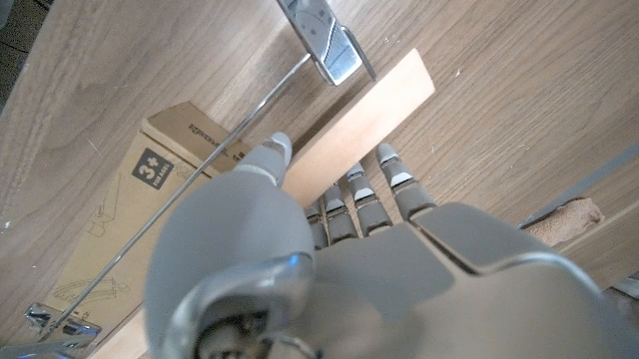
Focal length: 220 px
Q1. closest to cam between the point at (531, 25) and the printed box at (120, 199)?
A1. the printed box at (120, 199)

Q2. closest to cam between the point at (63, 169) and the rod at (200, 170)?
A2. the rod at (200, 170)

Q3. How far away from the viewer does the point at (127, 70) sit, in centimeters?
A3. 17cm

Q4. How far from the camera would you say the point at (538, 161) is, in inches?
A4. 10in

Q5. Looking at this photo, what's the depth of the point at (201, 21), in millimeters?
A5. 163mm

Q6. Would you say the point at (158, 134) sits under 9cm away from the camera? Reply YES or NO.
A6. NO

